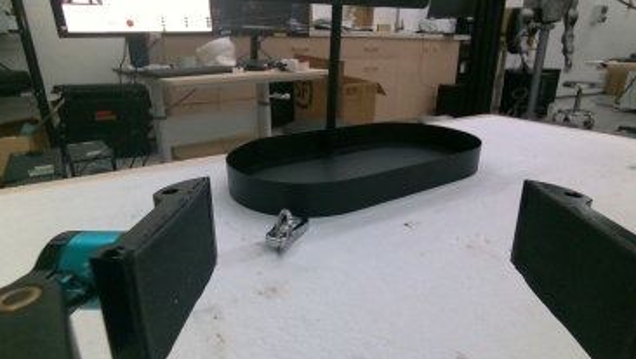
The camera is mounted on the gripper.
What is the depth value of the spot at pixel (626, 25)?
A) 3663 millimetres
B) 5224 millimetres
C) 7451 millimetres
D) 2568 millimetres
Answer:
A)
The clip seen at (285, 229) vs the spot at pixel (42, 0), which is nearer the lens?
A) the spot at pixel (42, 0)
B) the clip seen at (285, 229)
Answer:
B)
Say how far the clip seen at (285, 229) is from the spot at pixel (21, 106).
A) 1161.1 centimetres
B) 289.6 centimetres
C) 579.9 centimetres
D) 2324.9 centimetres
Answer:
B)
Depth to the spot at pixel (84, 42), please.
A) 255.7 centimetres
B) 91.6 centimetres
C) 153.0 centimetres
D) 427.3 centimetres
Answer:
A)
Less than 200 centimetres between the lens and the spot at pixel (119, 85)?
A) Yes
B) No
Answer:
B)
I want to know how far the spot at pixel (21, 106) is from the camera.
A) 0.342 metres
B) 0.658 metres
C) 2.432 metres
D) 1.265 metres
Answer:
C)
